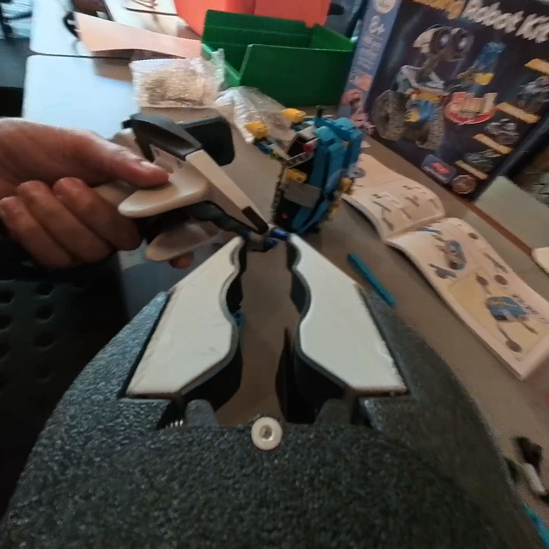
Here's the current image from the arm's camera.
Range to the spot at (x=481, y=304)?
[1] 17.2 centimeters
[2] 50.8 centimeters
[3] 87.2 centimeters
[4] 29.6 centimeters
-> 4
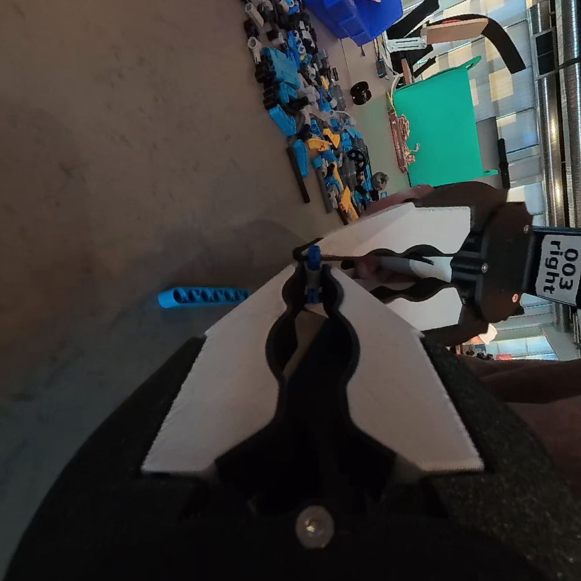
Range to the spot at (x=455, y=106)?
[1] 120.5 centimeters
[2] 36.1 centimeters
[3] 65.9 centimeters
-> 1
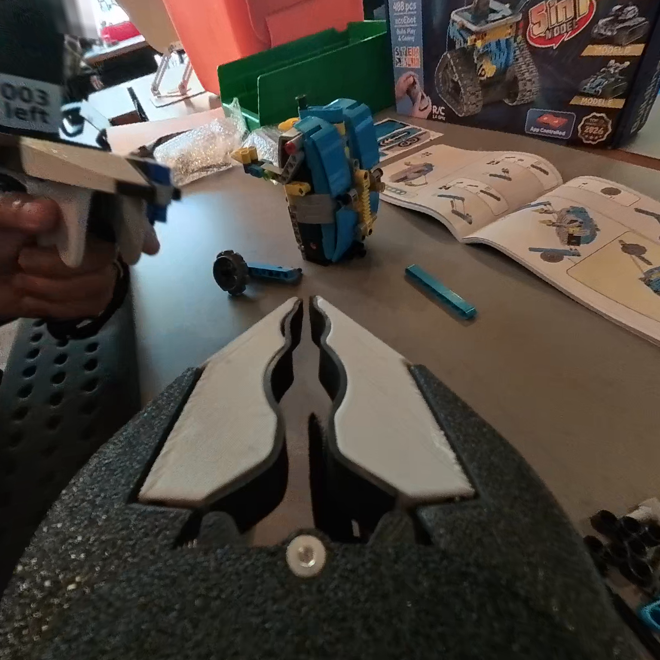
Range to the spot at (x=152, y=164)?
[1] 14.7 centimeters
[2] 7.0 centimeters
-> 1
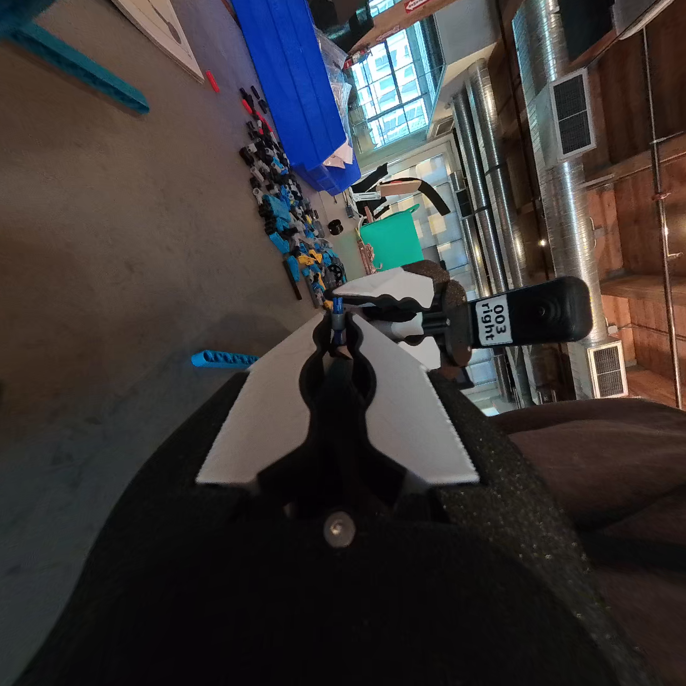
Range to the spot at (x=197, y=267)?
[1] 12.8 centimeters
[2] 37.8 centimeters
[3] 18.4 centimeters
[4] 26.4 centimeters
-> 3
